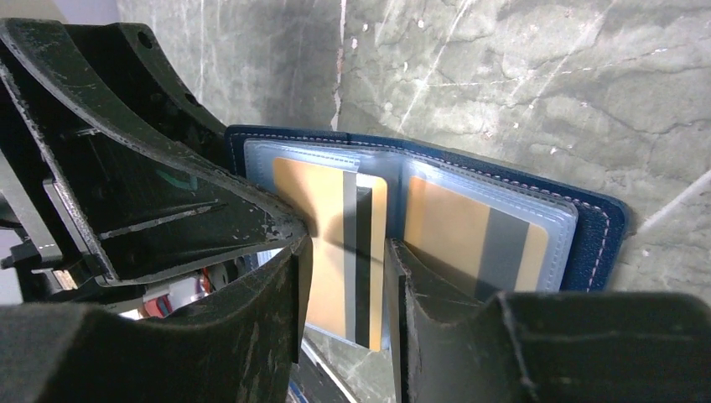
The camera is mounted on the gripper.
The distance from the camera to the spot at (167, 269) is 151 millimeters.
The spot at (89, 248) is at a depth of 143 millimeters.
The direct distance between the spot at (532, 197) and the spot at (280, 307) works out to 75 millimeters.
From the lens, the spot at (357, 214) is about 146 millimeters away.
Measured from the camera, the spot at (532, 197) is 101 millimeters away.
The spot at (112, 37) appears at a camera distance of 156 millimeters.
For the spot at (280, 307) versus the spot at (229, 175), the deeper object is the spot at (229, 175).
